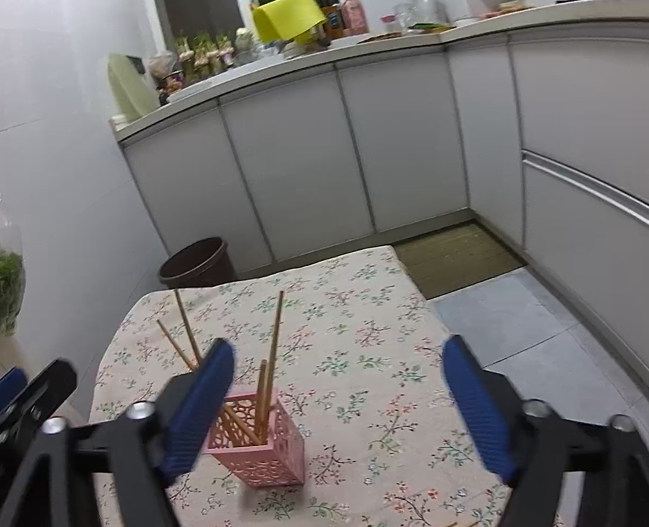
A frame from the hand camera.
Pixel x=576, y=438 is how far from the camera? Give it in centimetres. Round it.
I'd say 6 centimetres.
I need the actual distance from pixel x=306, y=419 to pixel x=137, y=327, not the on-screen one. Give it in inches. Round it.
About 17 inches, straight-line.
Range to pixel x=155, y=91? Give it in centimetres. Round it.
129 centimetres.
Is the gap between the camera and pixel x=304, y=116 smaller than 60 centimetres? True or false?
false
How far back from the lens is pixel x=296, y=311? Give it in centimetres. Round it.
I'd say 58 centimetres.
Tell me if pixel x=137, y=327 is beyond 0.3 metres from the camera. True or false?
true
